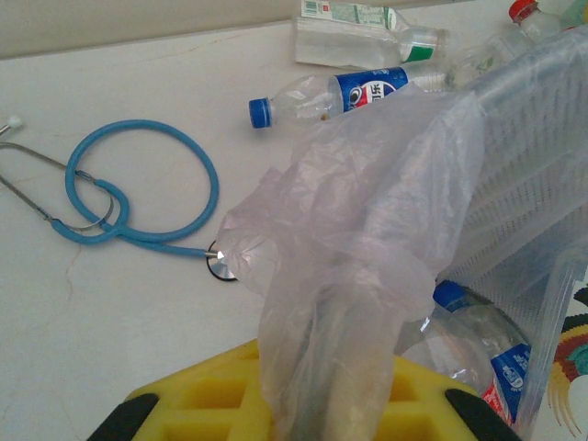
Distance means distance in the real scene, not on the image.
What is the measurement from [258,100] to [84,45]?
265 millimetres

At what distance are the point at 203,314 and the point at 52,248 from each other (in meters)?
0.161

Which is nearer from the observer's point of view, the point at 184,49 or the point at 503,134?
the point at 503,134

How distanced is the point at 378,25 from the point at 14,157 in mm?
427

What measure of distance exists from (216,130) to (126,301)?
206mm

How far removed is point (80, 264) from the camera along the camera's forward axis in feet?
1.122

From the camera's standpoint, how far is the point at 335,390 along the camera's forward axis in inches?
2.41

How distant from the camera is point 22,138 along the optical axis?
38.7cm

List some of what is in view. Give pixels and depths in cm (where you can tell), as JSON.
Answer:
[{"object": "blue stethoscope", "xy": [139, 193], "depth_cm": 37.4}, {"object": "crumpled clear plastic liner", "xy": [358, 266]}]

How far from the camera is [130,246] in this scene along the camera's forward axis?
1.155ft

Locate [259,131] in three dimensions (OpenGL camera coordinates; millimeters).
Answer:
(-40, 101, -415)

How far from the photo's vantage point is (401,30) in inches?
16.82

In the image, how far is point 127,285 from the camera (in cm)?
33.8

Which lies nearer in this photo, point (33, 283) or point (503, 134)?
point (503, 134)

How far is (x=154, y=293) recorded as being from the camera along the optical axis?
0.337 m

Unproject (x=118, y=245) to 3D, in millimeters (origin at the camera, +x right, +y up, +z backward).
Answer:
(-172, -25, -351)

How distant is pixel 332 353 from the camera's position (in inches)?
2.53
